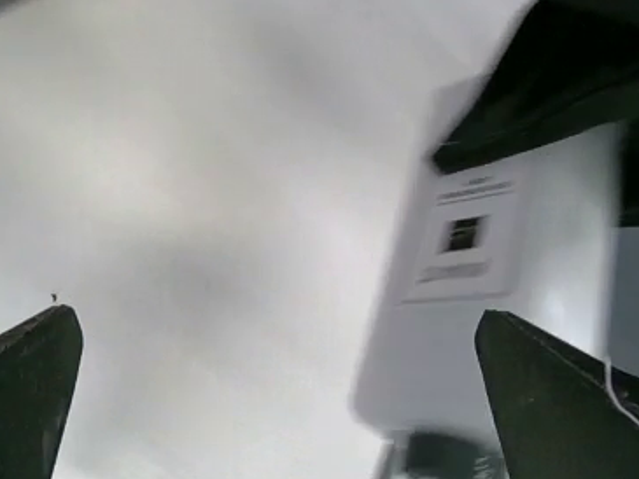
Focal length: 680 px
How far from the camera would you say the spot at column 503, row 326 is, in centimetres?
Around 13.9 cm

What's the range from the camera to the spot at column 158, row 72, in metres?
Around 0.400 m

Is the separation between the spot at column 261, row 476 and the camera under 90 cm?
Yep

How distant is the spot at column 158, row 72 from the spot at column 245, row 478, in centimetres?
Around 23.8 cm

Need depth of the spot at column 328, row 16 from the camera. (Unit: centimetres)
Around 50.8 cm

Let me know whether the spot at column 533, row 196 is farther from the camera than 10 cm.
Yep

